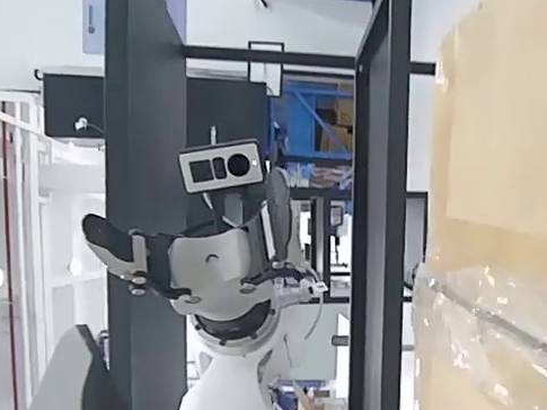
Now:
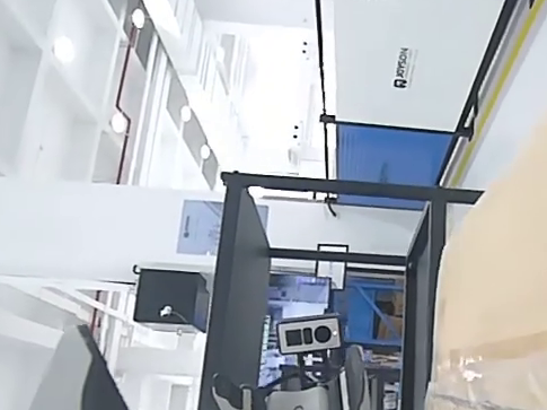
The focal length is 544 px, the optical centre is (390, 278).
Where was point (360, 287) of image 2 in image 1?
[298, 93]
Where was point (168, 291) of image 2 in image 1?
[80, 101]
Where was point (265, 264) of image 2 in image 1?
[179, 66]
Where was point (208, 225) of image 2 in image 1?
hidden
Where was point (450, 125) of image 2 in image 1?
out of view
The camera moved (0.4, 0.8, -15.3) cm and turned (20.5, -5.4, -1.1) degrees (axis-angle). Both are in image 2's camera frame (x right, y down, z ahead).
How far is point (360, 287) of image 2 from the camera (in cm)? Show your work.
Same point in image 1: (298, 93)
Lens distortion: small
With the camera's turn undone = (298, 93) rotated by (-20.5, 5.4, 1.1) degrees = (356, 294)
Shift in y = 294 − 287 = 7 px, too small to triangulate
Depth by eye ≈ 365.0 cm
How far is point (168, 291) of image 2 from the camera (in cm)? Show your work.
Same point in image 1: (80, 101)
Lens distortion: too large to triangulate
Depth by eye ≈ 370.2 cm
